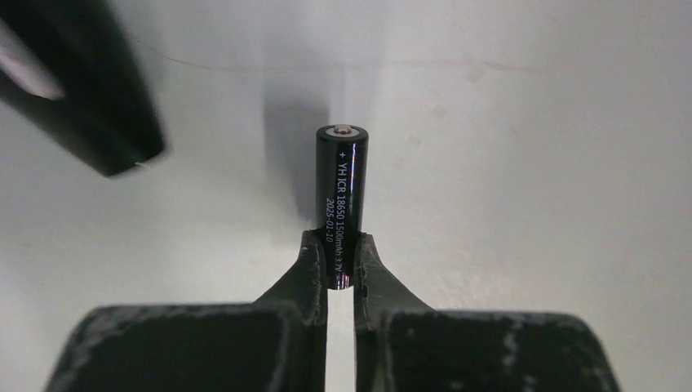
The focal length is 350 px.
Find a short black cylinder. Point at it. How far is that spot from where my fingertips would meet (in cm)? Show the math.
Where the fingertips would meet: at (344, 241), depth ≈ 14.9 cm
Short black cylinder: at (342, 139), depth ≈ 11.3 cm
Ahead = object depth - fingertip depth = 11.3 - 14.9 = -3.6 cm
Right of the fingertips ≈ 0.0 cm
Down from the fingertips ≈ -3.7 cm
Straight-line distance = √(ahead² + right² + down²) = √((-3.6)² + 0.0² + (-3.7)²) = 5.2 cm
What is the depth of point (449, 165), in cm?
15.7
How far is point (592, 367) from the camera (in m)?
0.030
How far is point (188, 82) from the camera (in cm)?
11.7
